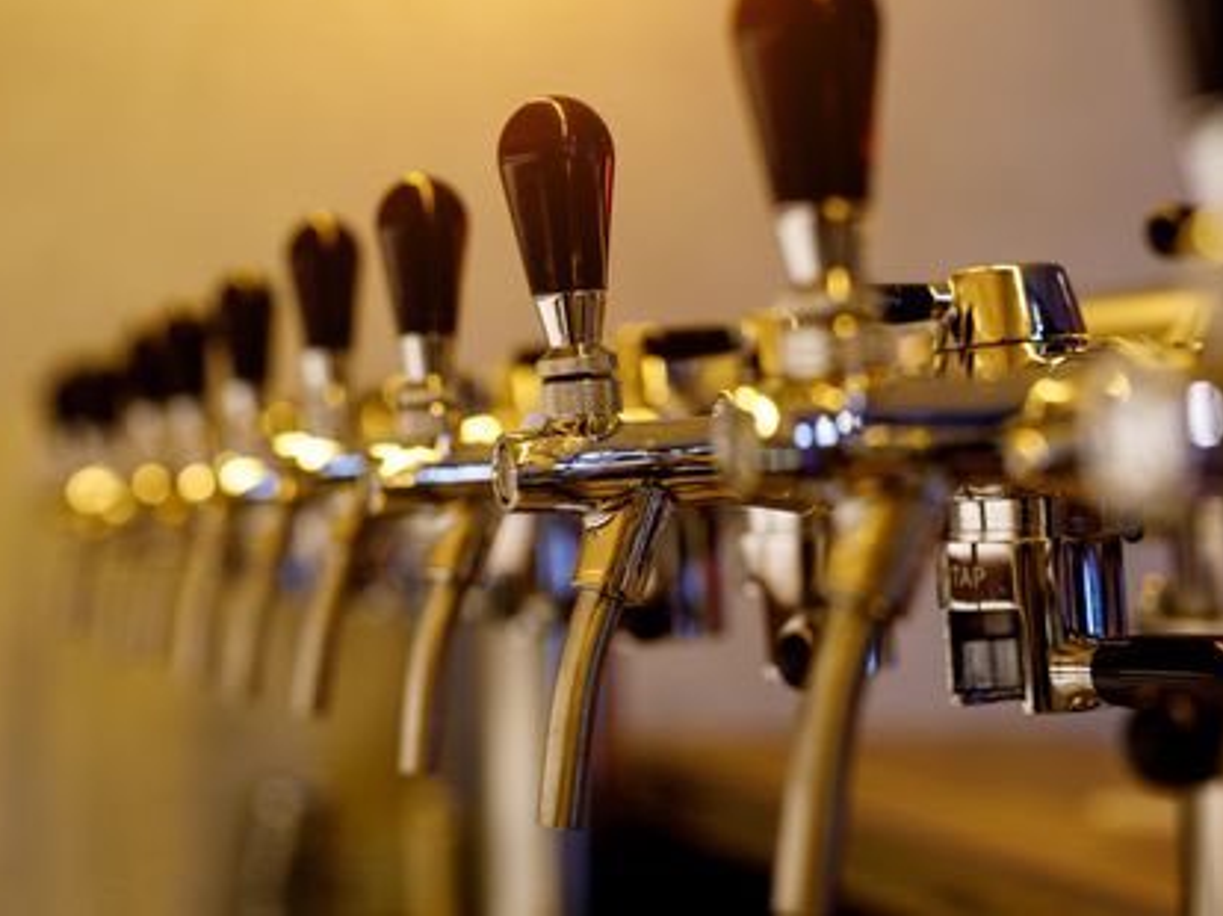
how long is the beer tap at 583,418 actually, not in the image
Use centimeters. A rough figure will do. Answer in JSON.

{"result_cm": 22}

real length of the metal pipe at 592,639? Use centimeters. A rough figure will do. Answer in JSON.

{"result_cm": 10}

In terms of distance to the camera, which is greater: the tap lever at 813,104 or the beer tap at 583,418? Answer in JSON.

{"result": "beer tap"}

